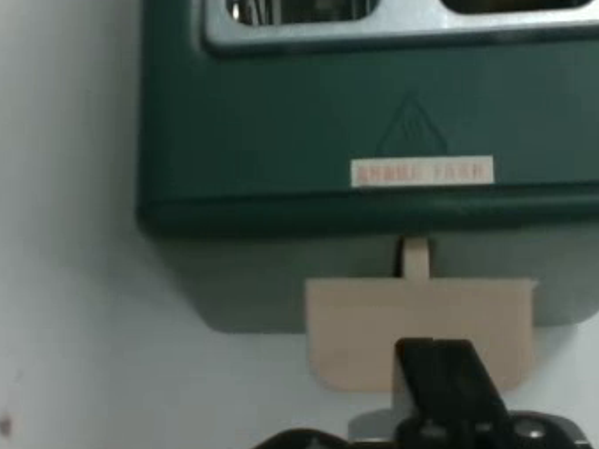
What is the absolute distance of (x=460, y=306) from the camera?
233mm

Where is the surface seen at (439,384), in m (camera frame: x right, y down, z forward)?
(0.020, 0.023, 0.156)

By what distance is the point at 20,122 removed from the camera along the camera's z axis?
40.4 centimetres

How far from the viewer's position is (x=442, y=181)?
238 mm

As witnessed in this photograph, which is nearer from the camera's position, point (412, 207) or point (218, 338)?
point (412, 207)

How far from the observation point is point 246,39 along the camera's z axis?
24.8cm

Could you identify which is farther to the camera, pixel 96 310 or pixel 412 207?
pixel 96 310

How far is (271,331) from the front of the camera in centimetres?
36.8

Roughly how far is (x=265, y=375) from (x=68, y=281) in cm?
8.1

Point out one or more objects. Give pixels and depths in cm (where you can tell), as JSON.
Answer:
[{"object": "dark green two-slot toaster", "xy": [423, 136], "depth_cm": 24.1}, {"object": "beige lever", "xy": [421, 326]}]

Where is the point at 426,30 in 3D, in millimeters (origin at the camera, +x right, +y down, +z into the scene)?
(29, -45, 246)

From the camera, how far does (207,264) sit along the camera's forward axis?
10.36 inches

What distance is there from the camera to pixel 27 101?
40.6cm

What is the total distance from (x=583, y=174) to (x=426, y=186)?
1.34 inches

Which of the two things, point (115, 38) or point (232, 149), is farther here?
point (115, 38)

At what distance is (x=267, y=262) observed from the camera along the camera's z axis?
0.263 meters

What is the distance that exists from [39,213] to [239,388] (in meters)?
0.100

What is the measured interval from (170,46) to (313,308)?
70mm
